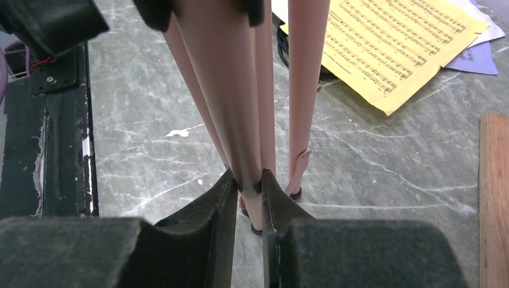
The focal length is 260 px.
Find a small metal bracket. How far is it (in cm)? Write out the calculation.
Pixel: (53, 75)
Endpoints: (32, 80), (77, 67)
Size in the image = sqrt((77 - 32)^2 + (80 - 67)^2) = 47 px
Actual size: about 7.2 cm
Depth = focal length * actual size / size in the image = 260 * 7.2 / 47 = 39.8 cm
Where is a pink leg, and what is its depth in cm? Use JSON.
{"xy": [311, 37], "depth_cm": 9.6}
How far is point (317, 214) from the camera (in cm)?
31.8
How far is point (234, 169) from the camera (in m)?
0.11
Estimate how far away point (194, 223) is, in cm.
7.3
